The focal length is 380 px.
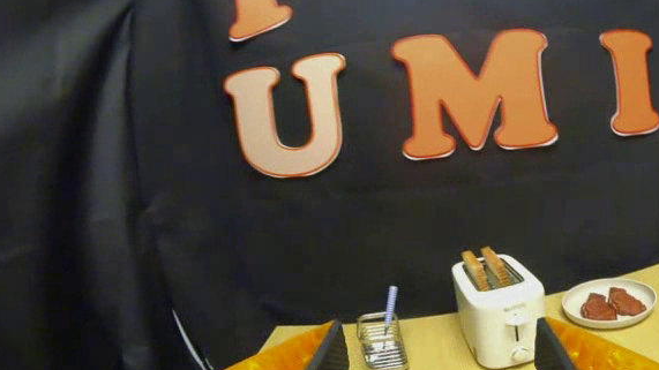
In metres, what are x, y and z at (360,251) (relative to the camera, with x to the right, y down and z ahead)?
(0.065, 0.173, 0.843)

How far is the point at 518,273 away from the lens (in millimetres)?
557

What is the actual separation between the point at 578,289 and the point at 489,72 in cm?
57.9

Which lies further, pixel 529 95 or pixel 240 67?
pixel 240 67

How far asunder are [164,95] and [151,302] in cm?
61.5

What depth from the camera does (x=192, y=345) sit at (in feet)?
3.197

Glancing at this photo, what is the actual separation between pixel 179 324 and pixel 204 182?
483 mm

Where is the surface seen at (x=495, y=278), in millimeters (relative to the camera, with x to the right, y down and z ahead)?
(277, 191, 591)

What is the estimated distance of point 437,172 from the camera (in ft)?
2.560

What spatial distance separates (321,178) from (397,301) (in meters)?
0.369

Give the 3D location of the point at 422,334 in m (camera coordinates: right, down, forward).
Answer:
(0.164, 0.340, 0.675)

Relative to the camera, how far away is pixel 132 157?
36.94 inches

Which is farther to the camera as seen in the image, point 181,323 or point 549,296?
point 181,323

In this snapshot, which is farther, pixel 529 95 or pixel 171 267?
pixel 171 267

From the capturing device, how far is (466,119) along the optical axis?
75.1 cm

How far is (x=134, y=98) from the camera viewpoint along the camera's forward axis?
95.3 cm

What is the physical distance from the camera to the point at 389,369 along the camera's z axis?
561 mm

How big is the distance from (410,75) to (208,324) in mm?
906

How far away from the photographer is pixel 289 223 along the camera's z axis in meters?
0.880

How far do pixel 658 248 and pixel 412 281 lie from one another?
648 millimetres

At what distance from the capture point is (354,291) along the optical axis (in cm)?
86.0
